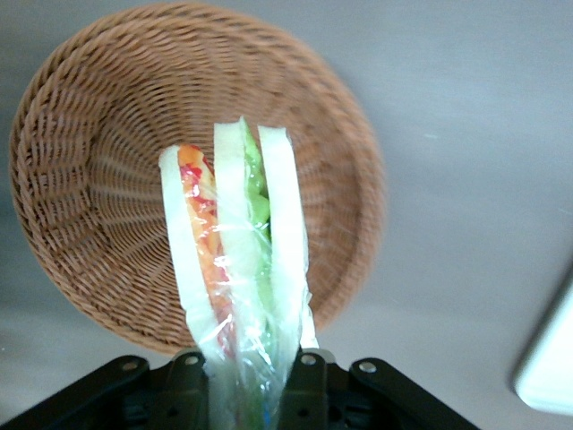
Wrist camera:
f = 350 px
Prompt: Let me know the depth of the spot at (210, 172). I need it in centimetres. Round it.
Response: around 13 cm

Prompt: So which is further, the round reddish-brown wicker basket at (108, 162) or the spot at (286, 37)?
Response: the round reddish-brown wicker basket at (108, 162)

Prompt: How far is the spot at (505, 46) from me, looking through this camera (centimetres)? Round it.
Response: around 27 cm

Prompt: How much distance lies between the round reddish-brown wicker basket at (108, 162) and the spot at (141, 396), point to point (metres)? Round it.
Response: around 0.25 m

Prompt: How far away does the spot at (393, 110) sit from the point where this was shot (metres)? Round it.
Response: around 0.29 m

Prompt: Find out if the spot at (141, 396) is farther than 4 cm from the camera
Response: yes

